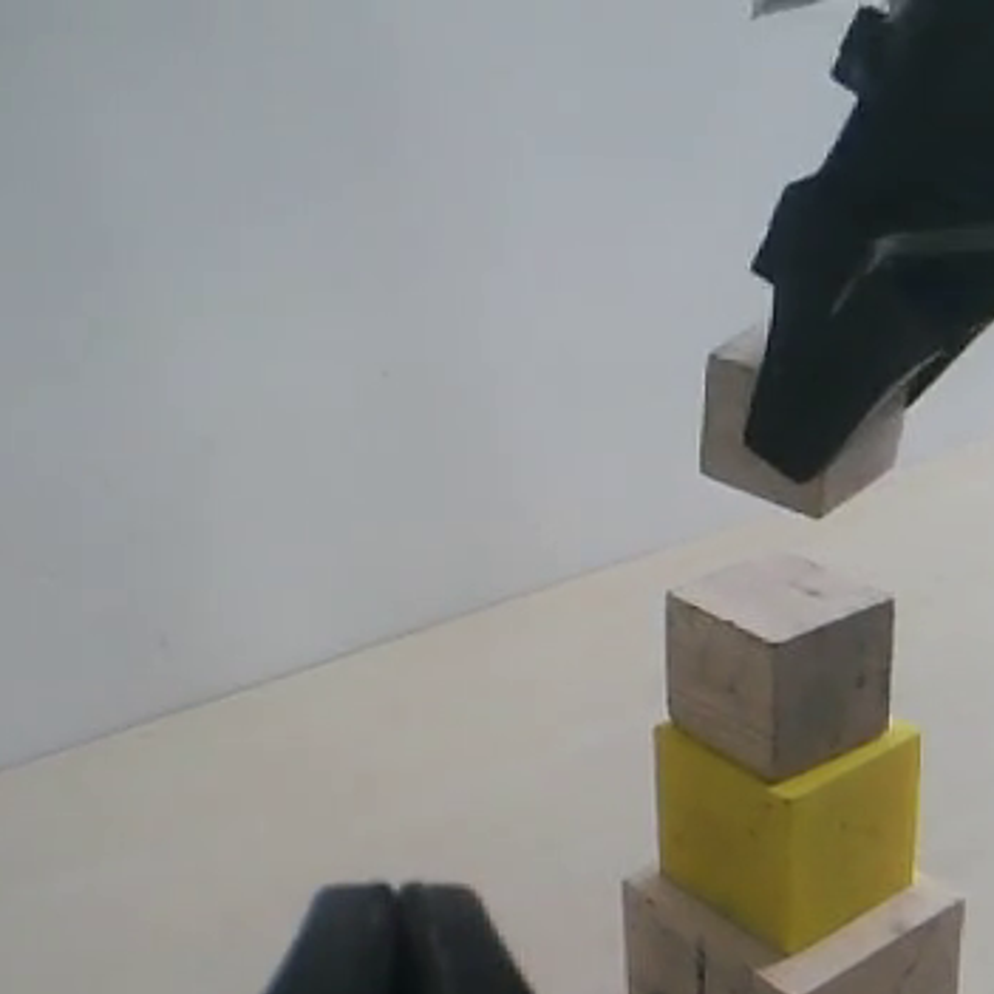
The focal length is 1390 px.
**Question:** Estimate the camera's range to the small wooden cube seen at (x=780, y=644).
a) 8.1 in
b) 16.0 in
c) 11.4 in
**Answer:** b)

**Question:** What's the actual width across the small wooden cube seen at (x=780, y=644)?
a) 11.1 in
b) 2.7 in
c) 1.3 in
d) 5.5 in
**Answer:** b)

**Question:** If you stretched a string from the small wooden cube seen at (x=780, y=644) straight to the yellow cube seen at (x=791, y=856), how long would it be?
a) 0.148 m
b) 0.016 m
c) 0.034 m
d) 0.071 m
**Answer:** d)

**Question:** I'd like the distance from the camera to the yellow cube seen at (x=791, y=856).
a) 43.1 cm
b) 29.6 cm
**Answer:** a)

